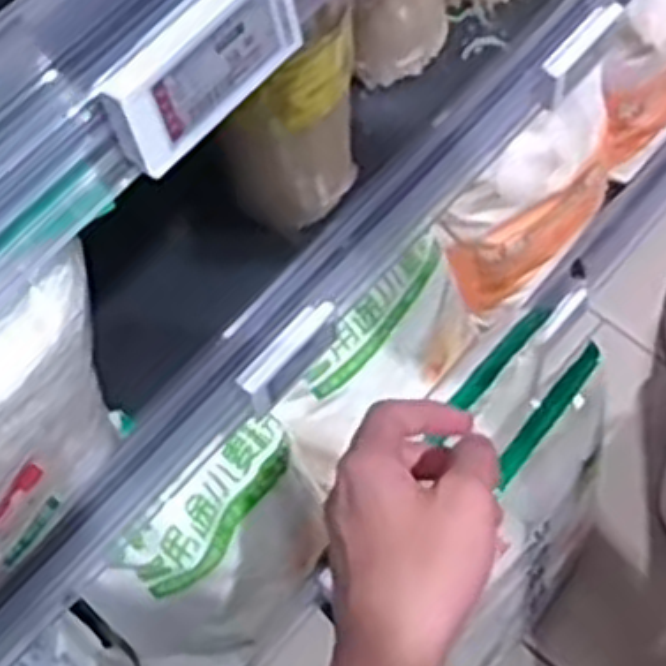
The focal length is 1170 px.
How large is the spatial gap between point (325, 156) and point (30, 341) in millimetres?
295

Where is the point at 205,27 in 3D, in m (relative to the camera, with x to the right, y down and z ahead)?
(-0.038, -0.091, 0.346)

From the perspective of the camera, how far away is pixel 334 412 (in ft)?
2.653

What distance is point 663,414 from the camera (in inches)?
42.70

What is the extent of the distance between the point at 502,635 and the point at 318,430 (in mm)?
244

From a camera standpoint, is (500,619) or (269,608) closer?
(269,608)

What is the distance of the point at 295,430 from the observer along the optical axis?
808 mm

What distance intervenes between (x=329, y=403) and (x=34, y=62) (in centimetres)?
49.1

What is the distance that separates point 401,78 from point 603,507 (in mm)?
509

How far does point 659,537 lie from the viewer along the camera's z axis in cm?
103.9

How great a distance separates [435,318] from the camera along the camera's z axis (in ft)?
2.783

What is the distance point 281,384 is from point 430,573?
180 mm

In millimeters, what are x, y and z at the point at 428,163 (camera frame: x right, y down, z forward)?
(55, -100, 697)

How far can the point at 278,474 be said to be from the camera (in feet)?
2.447

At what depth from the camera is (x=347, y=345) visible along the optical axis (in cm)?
77.4

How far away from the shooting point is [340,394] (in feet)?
2.637

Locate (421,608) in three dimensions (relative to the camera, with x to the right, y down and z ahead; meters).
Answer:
(0.034, 0.109, 0.469)

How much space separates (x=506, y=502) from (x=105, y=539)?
0.287 meters

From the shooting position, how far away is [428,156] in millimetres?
696
